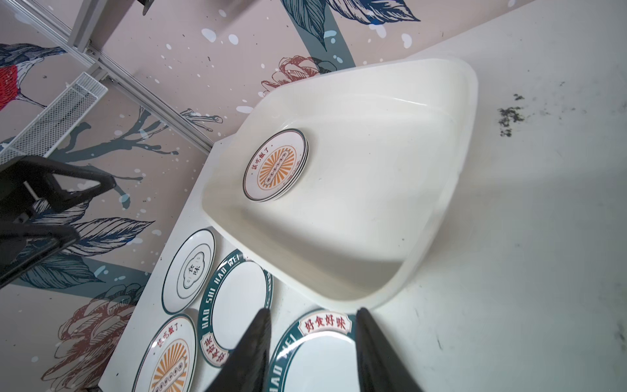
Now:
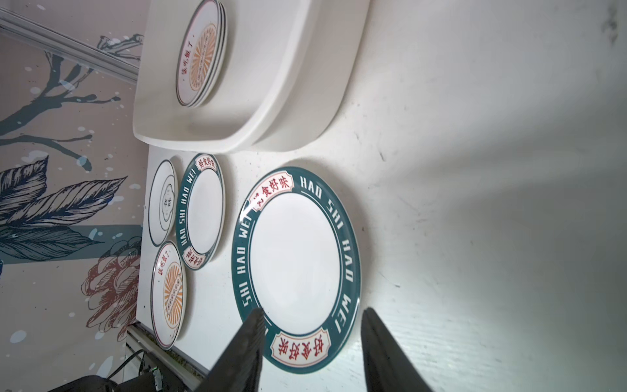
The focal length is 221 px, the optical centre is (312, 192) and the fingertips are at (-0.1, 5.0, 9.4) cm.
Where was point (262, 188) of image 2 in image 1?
[317, 317]
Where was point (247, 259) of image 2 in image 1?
[282, 382]
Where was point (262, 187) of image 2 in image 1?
[316, 316]
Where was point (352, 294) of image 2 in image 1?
out of view
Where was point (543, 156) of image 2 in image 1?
out of view
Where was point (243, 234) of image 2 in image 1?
[283, 353]
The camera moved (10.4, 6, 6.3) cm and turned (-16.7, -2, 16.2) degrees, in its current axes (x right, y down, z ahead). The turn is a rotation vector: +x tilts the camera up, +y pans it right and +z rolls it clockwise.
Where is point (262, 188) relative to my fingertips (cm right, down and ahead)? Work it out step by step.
In image 1: (317, 317)
Lens distortion: small
Without the rotation = (317, 317) rotated by (16.7, 2, -16.2) degrees = (346, 237)
Parallax in x = 346 - 262 = 84 px
Pixels from centre = 346 - 312 = 34 px
Depth = (focal length * move right - pixels from centre * move ahead) / parallax = (221 * 10.4 - 34 * 6.3) / 84 = (2298.4 - 214.2) / 84 = 2084.2 / 84 = 24.8 cm
Right of the camera = (x - centre x) * depth / focal length = (262 - 312) * 24.8 / 221 = -5.6 cm
Down from the camera = (y - centre y) * depth / focal length = (188 - 192) * 24.8 / 221 = -0.4 cm
Offset = (right, down, depth) - fingertips = (-5.6, -0.4, 24.8) - (-0.1, 5.0, 9.4) = (-5.5, -5.4, 15.4) cm
Would the fingertips close on that exact spot? no
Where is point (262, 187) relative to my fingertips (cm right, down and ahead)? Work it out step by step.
In image 1: (316, 316)
Lens distortion: small
Without the rotation = (316, 316) rotated by (16.7, 2, -16.2) degrees = (345, 236)
Parallax in x = 345 - 262 = 83 px
Pixels from centre = 345 - 312 = 33 px
Depth = (focal length * move right - pixels from centre * move ahead) / parallax = (221 * 10.4 - 33 * 6.3) / 83 = (2298.4 - 207.9) / 83 = 2090.5 / 83 = 25.2 cm
Right of the camera = (x - centre x) * depth / focal length = (262 - 312) * 25.2 / 221 = -5.7 cm
Down from the camera = (y - centre y) * depth / focal length = (187 - 192) * 25.2 / 221 = -0.6 cm
Offset = (right, down, depth) - fingertips = (-5.7, -0.6, 25.2) - (-0.1, 5.0, 9.4) = (-5.6, -5.6, 15.8) cm
Would the fingertips close on that exact spot? no
